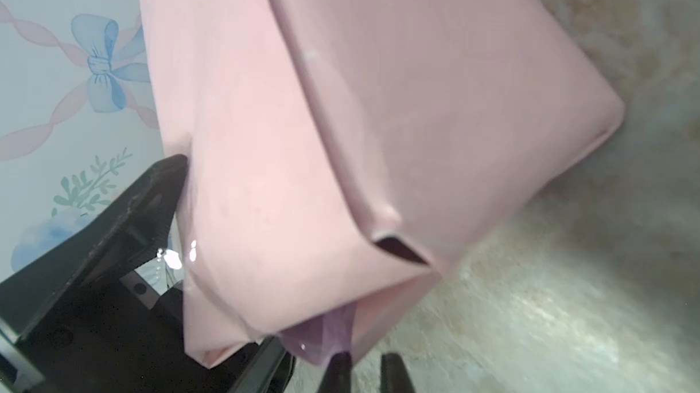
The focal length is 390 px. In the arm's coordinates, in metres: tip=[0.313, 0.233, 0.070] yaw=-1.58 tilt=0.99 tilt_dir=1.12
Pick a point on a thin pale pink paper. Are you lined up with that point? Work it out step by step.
Thin pale pink paper: pixel (350, 49)
Where the gripper would land if it went straight down: (501, 305)
Gap right in the picture ≈ 0.021 m (measured in the arm's xy plane; from this camera angle, the point appears left of the landing spot)
Gap up in the picture ≈ 0.069 m
Picture right, in the arm's axes = (cos(yaw), sin(yaw)) = (cos(-1.58), sin(-1.58)) = (-0.009, -1.000)
Picture up, in the arm's axes = (-sin(yaw), cos(yaw)) = (1.000, -0.009)
Move = gap right × picture right + gap up × picture up = 0.021 × (-0.009, -1.000) + 0.069 × (1.000, -0.009) = (0.069, -0.022) m
Goal = tip + move = (0.313, 0.233) + (0.069, -0.022) = (0.382, 0.211) m
Distance to move = √(0.069² + (-0.022)²) = 0.072 m
Lined up (within 0.02 m)? 0.072 ≥ 0.02, so no
